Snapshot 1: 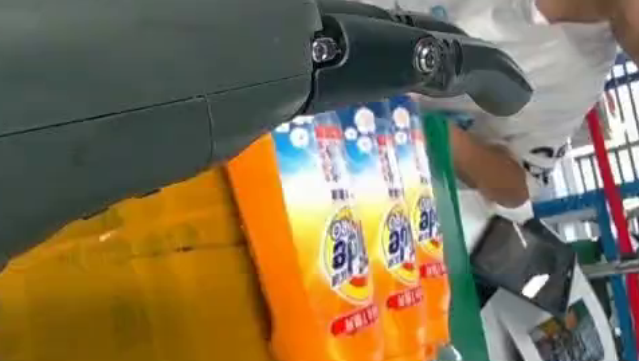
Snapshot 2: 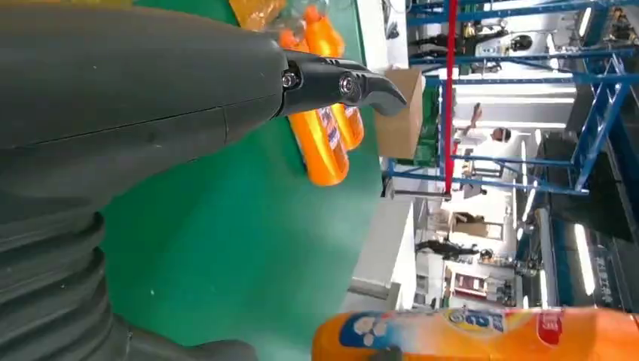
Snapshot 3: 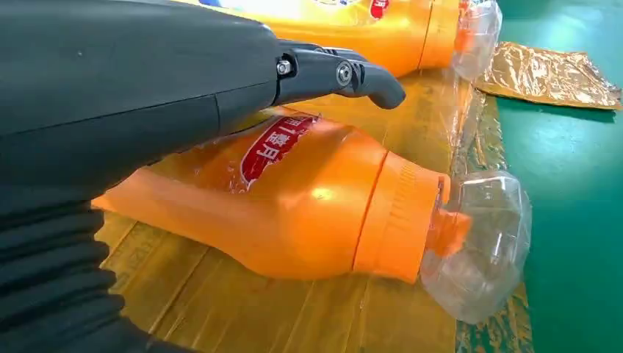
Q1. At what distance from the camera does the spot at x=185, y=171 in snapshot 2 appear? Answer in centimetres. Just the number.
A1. 34

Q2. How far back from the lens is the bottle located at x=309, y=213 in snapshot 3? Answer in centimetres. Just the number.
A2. 11

